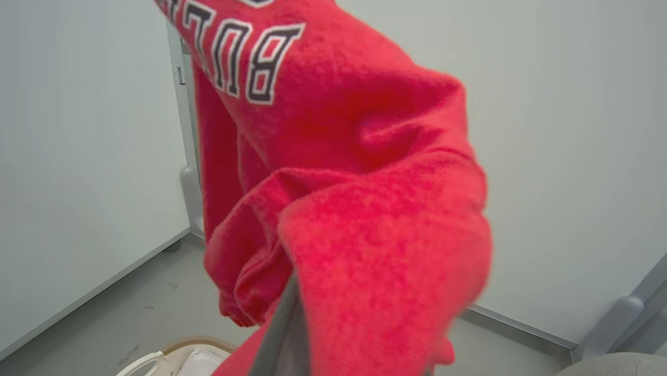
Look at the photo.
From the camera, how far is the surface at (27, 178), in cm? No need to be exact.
41cm

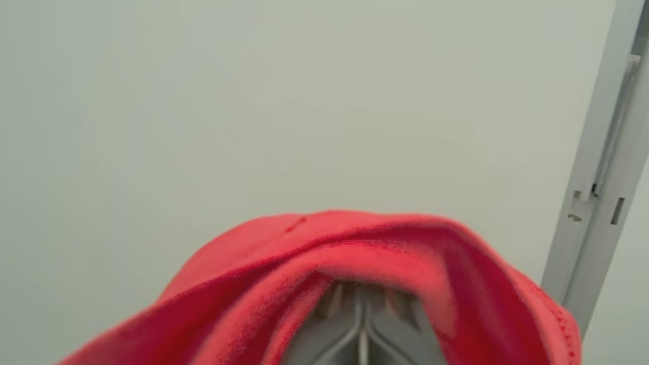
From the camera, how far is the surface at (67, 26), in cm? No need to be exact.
58cm

